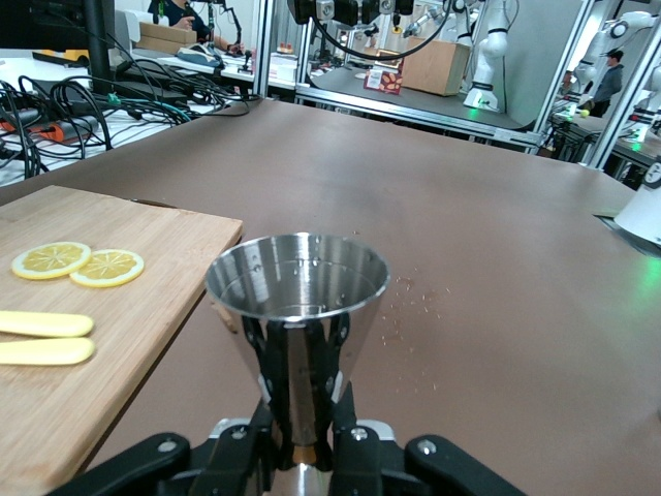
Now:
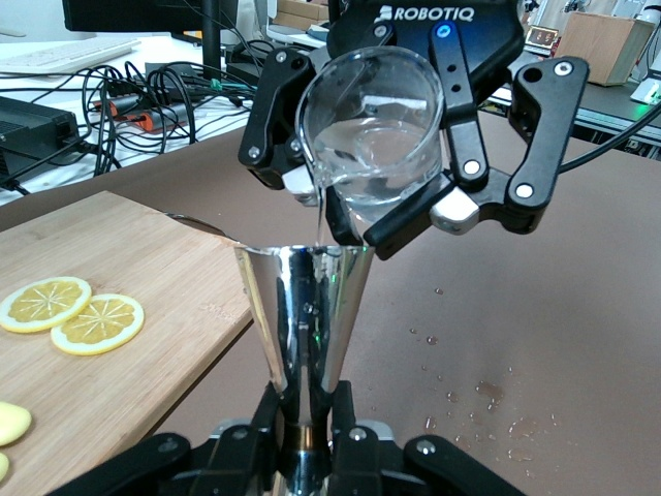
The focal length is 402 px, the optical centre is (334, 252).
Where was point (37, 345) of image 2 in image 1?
[63, 285]
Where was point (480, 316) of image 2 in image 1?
[389, 244]
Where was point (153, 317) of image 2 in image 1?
[149, 261]
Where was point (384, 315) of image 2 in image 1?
hidden
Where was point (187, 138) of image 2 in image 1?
[103, 146]
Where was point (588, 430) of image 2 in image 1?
[470, 293]
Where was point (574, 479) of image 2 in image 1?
[467, 316]
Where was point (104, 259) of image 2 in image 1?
[85, 230]
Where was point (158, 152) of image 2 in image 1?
[79, 158]
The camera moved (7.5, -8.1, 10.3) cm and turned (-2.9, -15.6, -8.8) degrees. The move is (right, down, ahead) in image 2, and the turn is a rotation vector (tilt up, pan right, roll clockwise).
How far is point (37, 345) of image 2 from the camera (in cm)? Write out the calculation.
In image 1: (63, 285)
Lens distortion: small
Without the rotation = (63, 285) rotated by (2.9, 15.6, 8.8) degrees = (200, 233)
Parallax in x = 200 - 37 = 163 px
Pixels from centre = 200 - 334 = -134 px
Depth = (focal length * move right - pixels from centre * move ahead) / parallax = (402 * 7.5 - (-134) * 10.3) / 163 = (3015 - (-1380.2)) / 163 = 4395.2 / 163 = 27.0 cm
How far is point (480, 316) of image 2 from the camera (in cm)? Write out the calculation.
In image 1: (389, 244)
Lens distortion: small
Without the rotation = (389, 244) rotated by (2.9, 15.6, 8.8) degrees = (510, 240)
Parallax in y = 240 - 316 = -76 px
Pixels from centre = 240 - 252 = -12 px
Depth = (focal length * move down - pixels from centre * move ahead) / parallax = (402 * (-8.1) - (-12) * 10.3) / (-76) = (-3256.2 - (-123.6)) / (-76) = -3132.6 / (-76) = 41.2 cm
